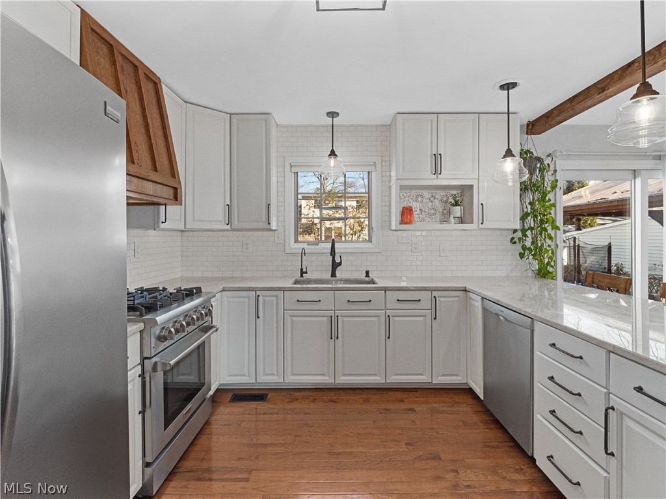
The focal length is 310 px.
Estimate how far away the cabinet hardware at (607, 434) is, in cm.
122.5
